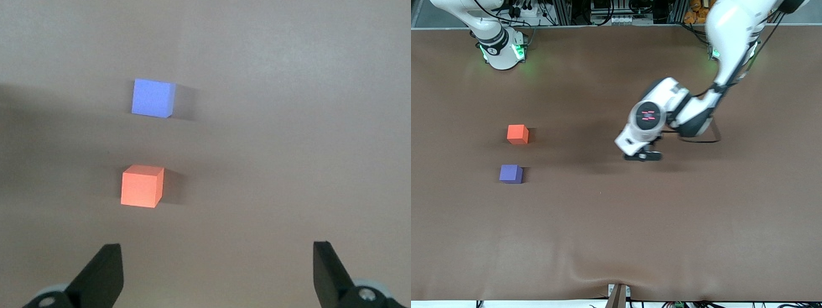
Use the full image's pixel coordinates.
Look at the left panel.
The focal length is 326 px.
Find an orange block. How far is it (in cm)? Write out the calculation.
Location: (141, 186)
Edges: (140, 206), (144, 165)
Size in pixels = sqrt((144 - 140)^2 + (206 - 165)^2) = 41 px
True size: about 7.6 cm
Depth = focal length * true size / size in pixels = 326 * 7.6 / 41 = 60.4 cm
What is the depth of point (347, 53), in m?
0.607
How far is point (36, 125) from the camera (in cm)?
62.3
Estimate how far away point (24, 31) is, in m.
0.596
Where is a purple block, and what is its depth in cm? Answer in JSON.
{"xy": [153, 98], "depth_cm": 55.5}
